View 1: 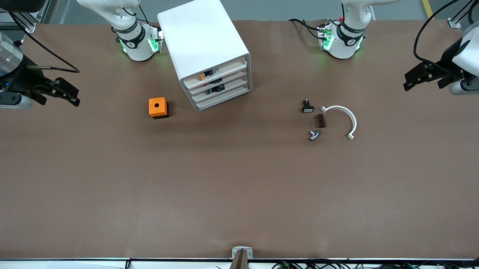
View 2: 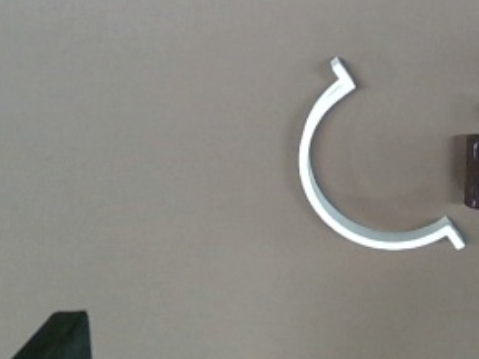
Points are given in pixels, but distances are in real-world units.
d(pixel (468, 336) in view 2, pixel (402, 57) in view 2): 276 millimeters
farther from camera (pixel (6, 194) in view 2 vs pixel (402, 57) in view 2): Pixel (6, 194) in view 2
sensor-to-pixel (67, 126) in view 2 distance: 659 millimeters
